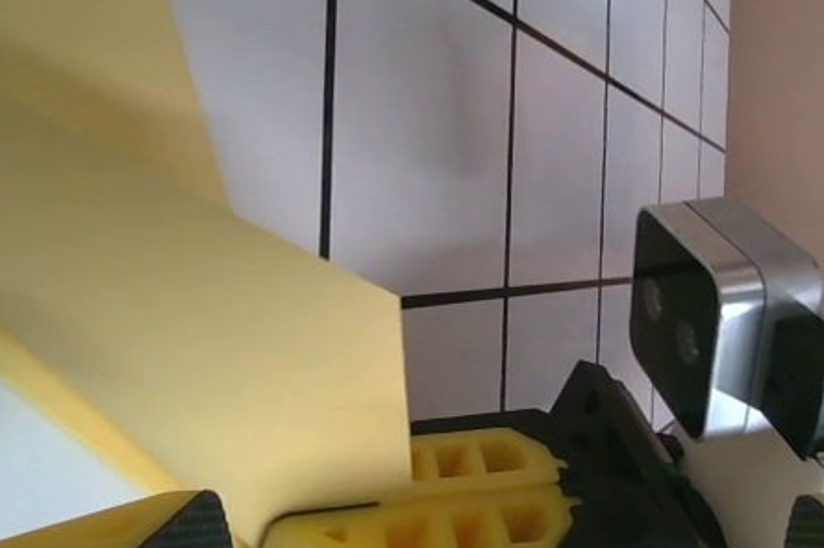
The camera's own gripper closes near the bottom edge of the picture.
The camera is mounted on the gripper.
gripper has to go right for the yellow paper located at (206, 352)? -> Nope.
